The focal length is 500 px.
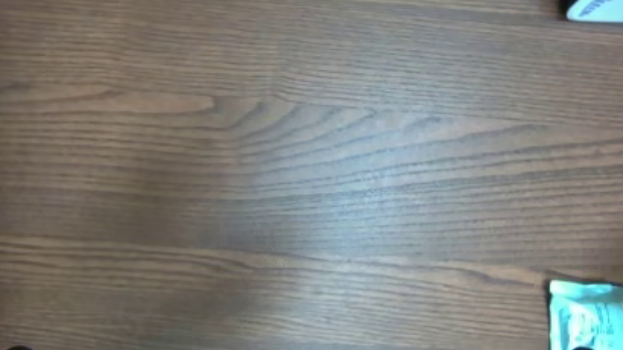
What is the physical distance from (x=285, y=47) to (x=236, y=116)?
69 mm

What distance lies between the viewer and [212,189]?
0.397 metres

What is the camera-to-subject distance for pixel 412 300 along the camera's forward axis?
404 millimetres

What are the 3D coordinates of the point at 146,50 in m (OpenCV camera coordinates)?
(-0.133, -0.100, 0.401)

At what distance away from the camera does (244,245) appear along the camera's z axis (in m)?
0.396

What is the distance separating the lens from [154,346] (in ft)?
1.262

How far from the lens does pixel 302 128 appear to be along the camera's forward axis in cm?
40.6

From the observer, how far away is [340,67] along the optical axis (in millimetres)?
412

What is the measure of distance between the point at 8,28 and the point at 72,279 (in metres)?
0.209

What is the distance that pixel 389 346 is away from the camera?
0.400m

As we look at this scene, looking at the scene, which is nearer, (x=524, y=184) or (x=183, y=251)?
(x=183, y=251)

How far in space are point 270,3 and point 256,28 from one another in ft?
0.076

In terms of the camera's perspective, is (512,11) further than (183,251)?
Yes

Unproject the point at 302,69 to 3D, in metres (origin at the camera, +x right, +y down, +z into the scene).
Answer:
(-0.008, -0.086, 0.410)

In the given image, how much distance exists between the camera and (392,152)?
41.1cm

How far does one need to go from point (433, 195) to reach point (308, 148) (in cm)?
11.0

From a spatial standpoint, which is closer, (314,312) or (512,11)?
(314,312)

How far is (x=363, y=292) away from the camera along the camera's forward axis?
40.1 cm

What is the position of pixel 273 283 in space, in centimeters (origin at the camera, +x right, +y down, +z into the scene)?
(-3.1, 8.8, 39.6)

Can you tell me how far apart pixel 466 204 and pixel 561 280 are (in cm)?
10.2

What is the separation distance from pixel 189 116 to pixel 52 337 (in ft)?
0.682
